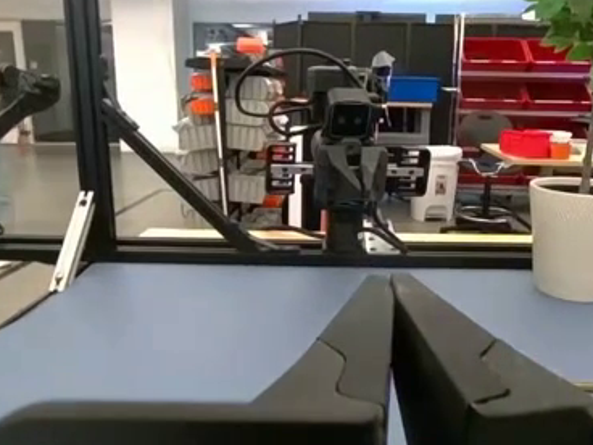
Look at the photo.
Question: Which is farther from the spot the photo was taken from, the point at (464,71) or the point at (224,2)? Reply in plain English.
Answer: That would be the point at (224,2).

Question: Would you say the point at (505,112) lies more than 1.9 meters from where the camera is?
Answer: Yes.

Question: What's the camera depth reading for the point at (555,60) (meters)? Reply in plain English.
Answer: Roughly 3.41 meters from the viewpoint.

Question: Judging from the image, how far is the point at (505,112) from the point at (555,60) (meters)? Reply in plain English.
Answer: Best guess: 0.49 meters.

